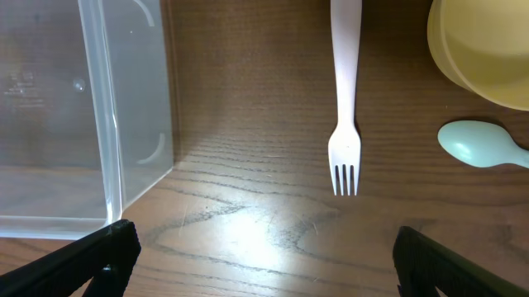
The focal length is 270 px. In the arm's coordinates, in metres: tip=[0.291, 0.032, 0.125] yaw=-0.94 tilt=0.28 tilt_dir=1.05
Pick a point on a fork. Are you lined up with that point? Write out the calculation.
Fork: pixel (344, 32)
Going straight down, the gripper lands at: (281, 160)
Gap right in the image ≈ 0.046 m
Gap up in the image ≈ 0.100 m
Image right, in the arm's axes = (cos(yaw), sin(yaw)) = (cos(-0.94), sin(-0.94)) = (0.590, -0.808)
Image up, in the arm's axes = (-sin(yaw), cos(yaw)) = (0.808, 0.590)
Move = gap right × image right + gap up × image up = 0.046 × (0.590, -0.808) + 0.100 × (0.808, 0.590) = (0.108, 0.022) m
New position = tip + move = (0.291, 0.032) + (0.108, 0.022) = (0.399, 0.054) m
Distance to move = √(0.108² + 0.022²) = 0.110 m
Lined up (within 0.02 m)? 0.110 ≥ 0.02, so no
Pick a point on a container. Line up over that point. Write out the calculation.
Container: pixel (87, 141)
Going straight down, the gripper lands at: (281, 160)
Gap right in the image ≈ -0.184 m
Gap up in the image ≈ 0.012 m
Image right, in the arm's axes = (cos(yaw), sin(yaw)) = (cos(-0.94), sin(-0.94)) = (0.590, -0.808)
Image up, in the arm's axes = (-sin(yaw), cos(yaw)) = (0.808, 0.590)
Move = gap right × image right + gap up × image up = -0.184 × (0.590, -0.808) + 0.012 × (0.808, 0.590) = (-0.099, 0.156) m
New position = tip + move = (0.291, 0.032) + (-0.099, 0.156) = (0.192, 0.188) m
Distance to move = √((-0.099)² + 0.156²) = 0.185 m
Lined up already (within 0.02 m)? 0.185 ≥ 0.02, so no
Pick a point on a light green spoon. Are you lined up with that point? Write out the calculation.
Light green spoon: pixel (476, 141)
Going straight down, the gripper lands at: (281, 160)
Gap right in the image ≈ 0.146 m
Gap up in the image ≈ 0.021 m
Image right, in the arm's axes = (cos(yaw), sin(yaw)) = (cos(-0.94), sin(-0.94)) = (0.590, -0.808)
Image up, in the arm's axes = (-sin(yaw), cos(yaw)) = (0.808, 0.590)
Move = gap right × image right + gap up × image up = 0.146 × (0.590, -0.808) + 0.021 × (0.808, 0.590) = (0.103, -0.106) m
New position = tip + move = (0.291, 0.032) + (0.103, -0.106) = (0.394, -0.074) m
Distance to move = √(0.103² + (-0.106)²) = 0.148 m
Lined up (within 0.02 m)? 0.148 ≥ 0.02, so no
